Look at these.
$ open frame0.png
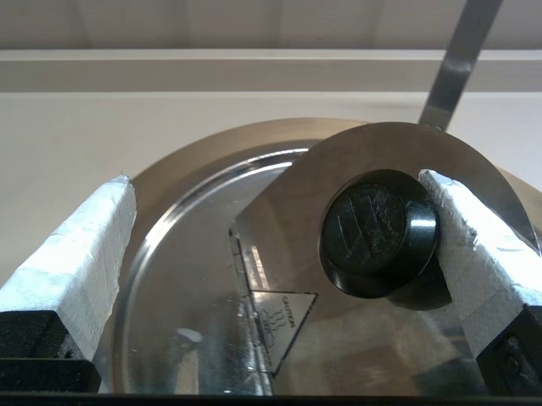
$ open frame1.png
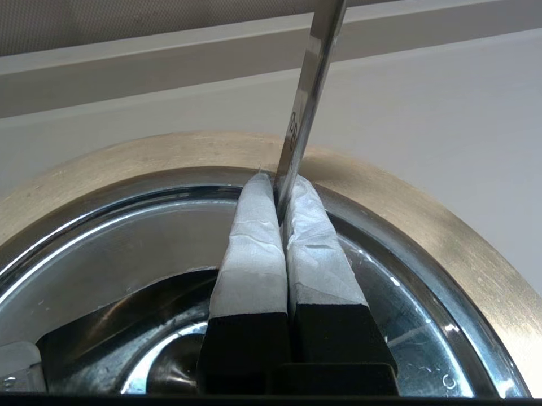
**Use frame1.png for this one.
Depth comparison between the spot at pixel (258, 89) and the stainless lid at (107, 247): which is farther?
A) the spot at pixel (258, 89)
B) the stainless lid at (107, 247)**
A)

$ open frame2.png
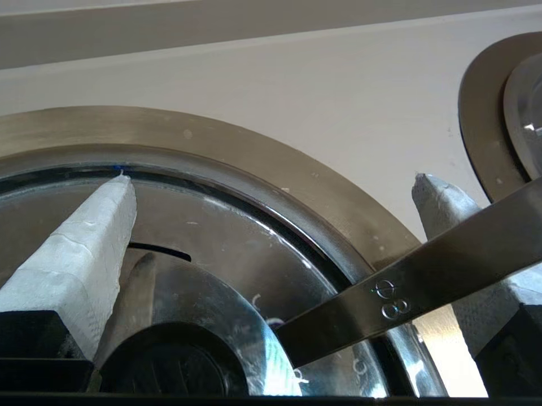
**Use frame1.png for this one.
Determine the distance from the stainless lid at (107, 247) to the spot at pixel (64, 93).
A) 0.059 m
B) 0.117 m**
B)

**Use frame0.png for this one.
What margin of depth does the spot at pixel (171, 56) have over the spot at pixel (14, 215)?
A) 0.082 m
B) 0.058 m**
A)

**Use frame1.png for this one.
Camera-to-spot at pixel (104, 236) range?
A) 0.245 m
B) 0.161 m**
B)

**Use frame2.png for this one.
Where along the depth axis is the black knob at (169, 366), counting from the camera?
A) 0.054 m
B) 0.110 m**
B)

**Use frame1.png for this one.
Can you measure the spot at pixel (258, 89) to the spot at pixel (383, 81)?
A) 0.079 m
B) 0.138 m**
A)

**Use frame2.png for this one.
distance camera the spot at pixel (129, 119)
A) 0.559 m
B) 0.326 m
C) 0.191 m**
C)

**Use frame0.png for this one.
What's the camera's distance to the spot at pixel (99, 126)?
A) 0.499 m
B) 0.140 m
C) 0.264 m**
C)

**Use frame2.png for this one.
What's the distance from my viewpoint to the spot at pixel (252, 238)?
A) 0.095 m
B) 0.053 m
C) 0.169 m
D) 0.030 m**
C)

